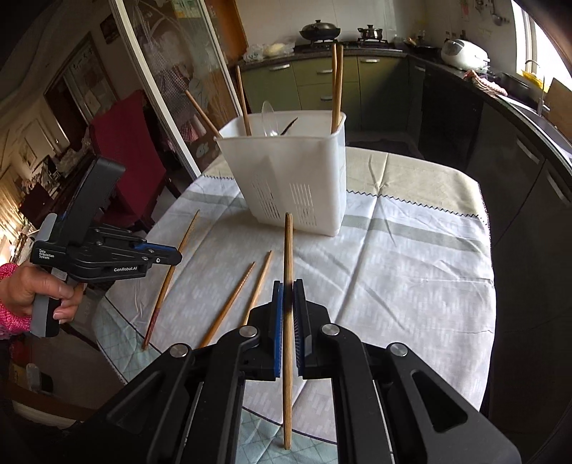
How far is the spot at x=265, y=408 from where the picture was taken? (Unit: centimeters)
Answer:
19
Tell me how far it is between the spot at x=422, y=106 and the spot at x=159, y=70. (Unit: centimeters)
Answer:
152
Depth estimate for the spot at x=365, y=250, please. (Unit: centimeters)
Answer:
28
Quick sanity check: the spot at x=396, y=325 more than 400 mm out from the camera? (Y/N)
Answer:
N.
